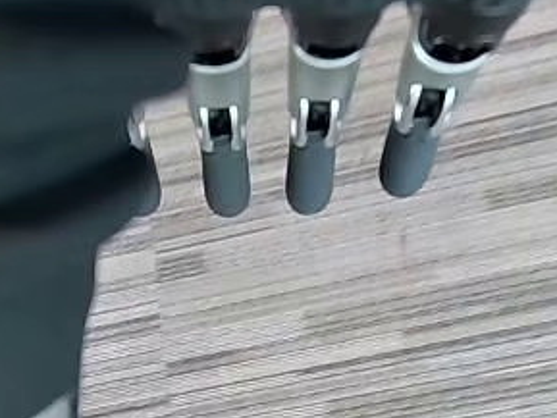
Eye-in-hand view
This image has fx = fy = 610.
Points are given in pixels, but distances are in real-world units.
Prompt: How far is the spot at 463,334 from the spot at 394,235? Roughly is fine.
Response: Around 13 centimeters.

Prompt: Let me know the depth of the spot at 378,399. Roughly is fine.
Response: It's roughly 61 centimeters from the lens.

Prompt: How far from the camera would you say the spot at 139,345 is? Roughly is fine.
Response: I'd estimate 64 centimeters.

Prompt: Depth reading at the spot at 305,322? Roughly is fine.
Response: About 64 centimeters.

